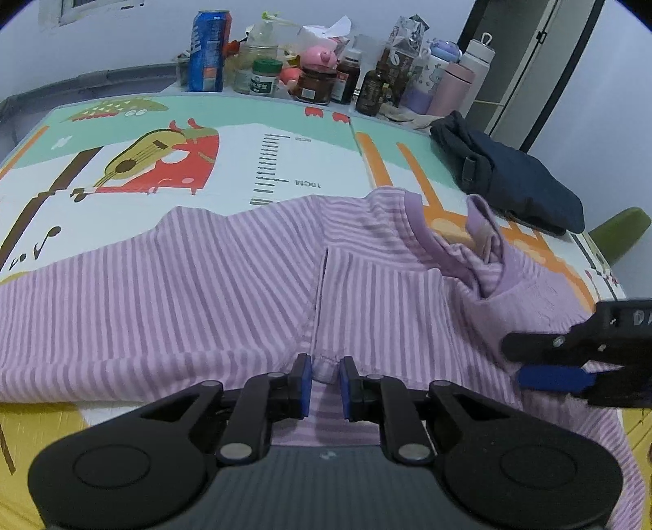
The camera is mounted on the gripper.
Operator: The cartoon-printed foam mat at 253,163 — depth?
Robot: That's 31.7 cm.
Operator: How far are the cartoon-printed foam mat at 253,163 and the spot at 265,451 from each other?
Robot: It comes to 31.9 cm.
Operator: How far is the spot at 281,314 located from the spot at 166,132?
Robot: roughly 32.4 cm
Operator: The spot at 166,132 is how far from the camera?
Robot: Maybe 32.8 cm.
Operator: does the spot at 184,106 sit closer to the lens than the spot at 265,451 does
Yes or no?
Robot: no
Operator: How far is the spot at 395,276 from me, looking through this camera?
Robot: I'd say 23.3 cm.
Operator: The spot at 281,314 is how far from the camera?
Robot: It's roughly 19.0 cm from the lens.
Operator: distance camera the spot at 368,299
Robot: I'd estimate 21.4 cm.
